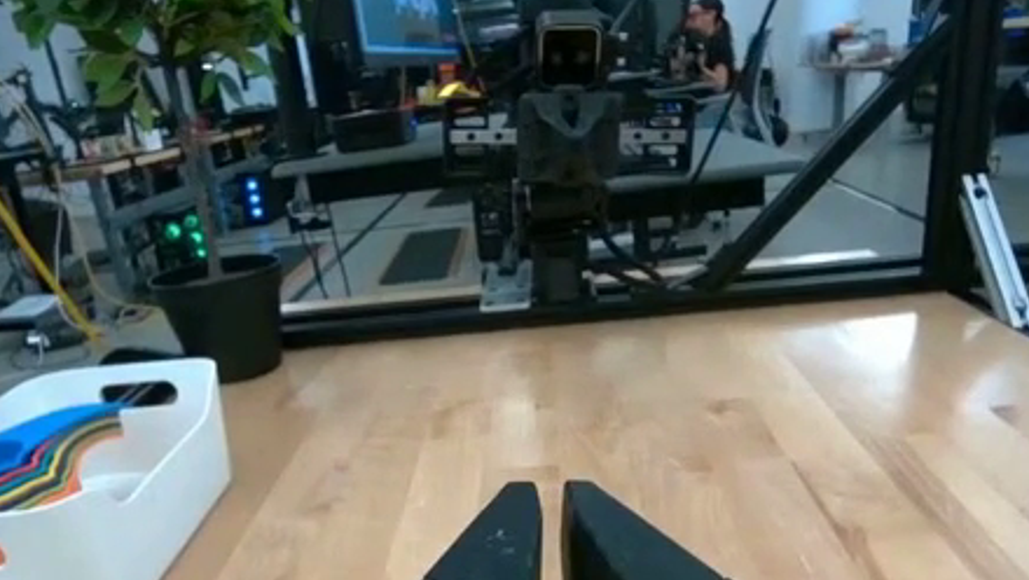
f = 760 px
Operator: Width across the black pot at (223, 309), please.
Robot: 0.096 m.
